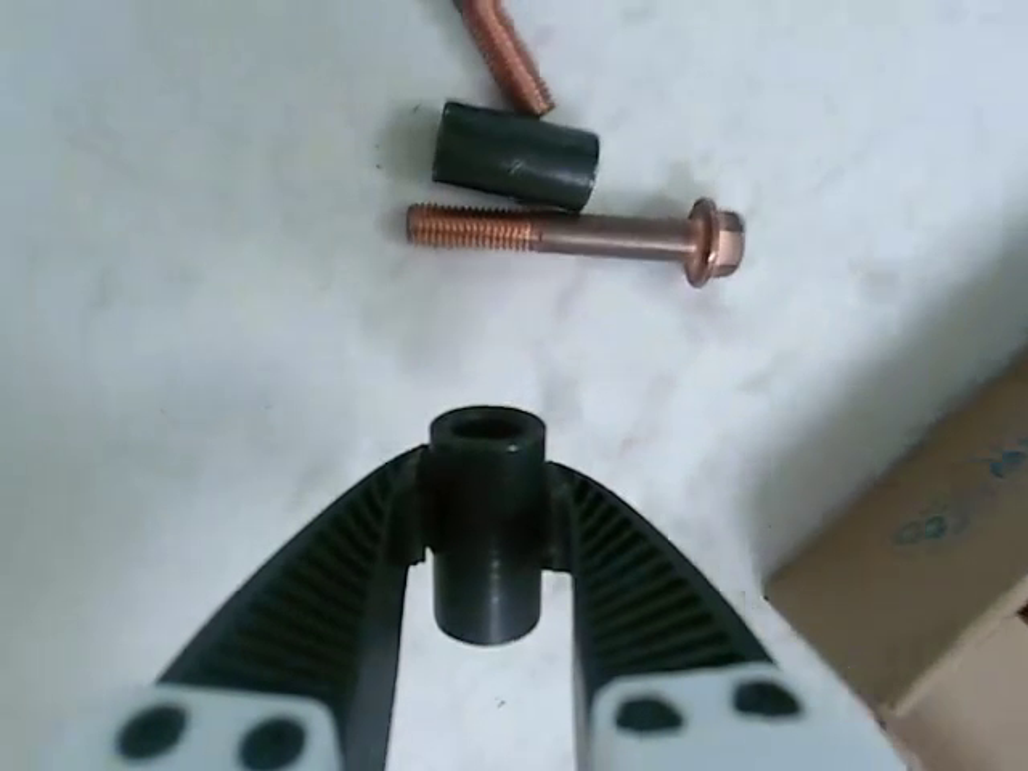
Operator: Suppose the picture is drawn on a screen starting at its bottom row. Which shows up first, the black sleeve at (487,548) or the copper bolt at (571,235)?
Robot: The black sleeve.
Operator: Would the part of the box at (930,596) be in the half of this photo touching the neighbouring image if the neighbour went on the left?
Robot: No.
